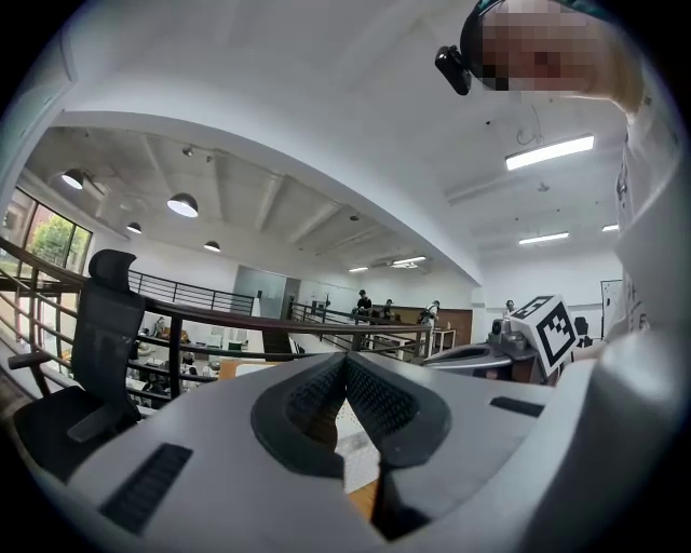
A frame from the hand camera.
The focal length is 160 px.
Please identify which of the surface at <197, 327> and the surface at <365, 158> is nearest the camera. The surface at <365, 158>
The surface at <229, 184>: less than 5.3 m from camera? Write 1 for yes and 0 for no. 1
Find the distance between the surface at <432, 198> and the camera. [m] 2.5 m
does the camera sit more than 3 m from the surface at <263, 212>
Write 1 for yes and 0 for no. 1
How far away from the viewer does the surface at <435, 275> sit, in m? 5.3 m
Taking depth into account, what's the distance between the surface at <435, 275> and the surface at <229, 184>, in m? 6.9 m
